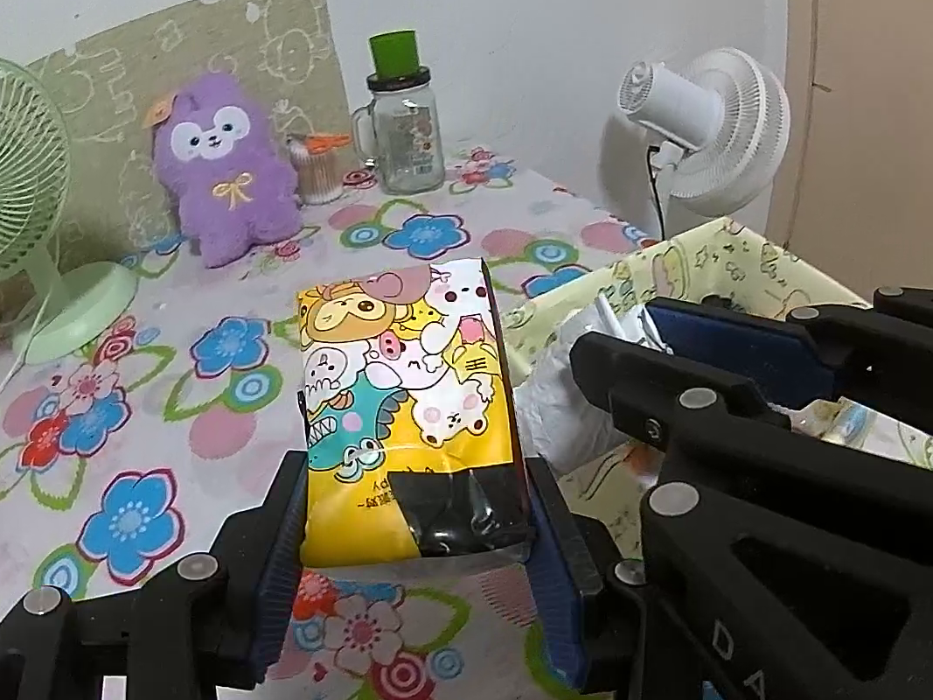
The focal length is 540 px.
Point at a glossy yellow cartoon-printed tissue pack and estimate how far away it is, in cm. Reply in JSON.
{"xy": [411, 416], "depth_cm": 11.2}
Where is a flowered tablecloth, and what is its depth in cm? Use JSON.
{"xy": [124, 416], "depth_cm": 39.3}
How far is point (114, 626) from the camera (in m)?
0.065
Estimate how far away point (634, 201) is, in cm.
99.2
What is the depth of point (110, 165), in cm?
57.5
